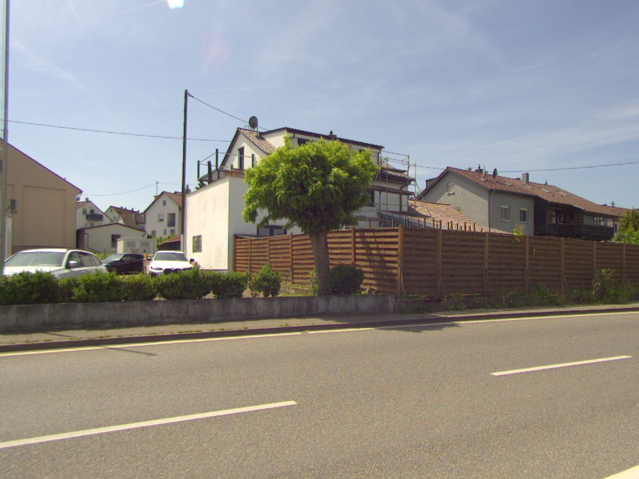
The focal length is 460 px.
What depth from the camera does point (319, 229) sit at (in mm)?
11991

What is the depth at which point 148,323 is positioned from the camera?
8.67 metres

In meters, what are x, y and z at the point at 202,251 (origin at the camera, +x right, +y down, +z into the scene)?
(-6.18, 0.62, 24.25)

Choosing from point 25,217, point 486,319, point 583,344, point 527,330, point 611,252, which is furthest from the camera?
point 25,217

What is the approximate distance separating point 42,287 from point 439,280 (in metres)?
9.49

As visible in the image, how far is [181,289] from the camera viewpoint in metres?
9.66

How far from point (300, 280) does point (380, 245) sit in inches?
173

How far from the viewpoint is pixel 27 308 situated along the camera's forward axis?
321 inches

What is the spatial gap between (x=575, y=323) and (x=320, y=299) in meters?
5.83

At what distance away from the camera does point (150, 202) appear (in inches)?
3082

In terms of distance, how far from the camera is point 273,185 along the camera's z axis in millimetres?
11429

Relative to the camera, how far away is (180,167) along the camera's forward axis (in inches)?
1082

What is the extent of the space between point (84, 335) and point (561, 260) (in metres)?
14.8

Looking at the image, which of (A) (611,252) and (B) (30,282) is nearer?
(B) (30,282)

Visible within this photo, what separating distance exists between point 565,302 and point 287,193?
9.28m

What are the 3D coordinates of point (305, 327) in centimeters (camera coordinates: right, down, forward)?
(-29, 170, 918)

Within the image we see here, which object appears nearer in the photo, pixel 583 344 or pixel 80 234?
pixel 583 344

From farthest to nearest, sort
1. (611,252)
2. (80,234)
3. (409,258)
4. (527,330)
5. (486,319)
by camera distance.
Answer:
(80,234), (611,252), (409,258), (486,319), (527,330)

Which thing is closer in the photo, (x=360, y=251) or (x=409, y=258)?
(x=409, y=258)

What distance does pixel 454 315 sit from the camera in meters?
11.3

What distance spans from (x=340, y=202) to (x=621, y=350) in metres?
6.59

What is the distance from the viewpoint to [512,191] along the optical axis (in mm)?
43209

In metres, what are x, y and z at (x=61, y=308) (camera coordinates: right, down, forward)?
(-4.81, 1.23, 8.43)
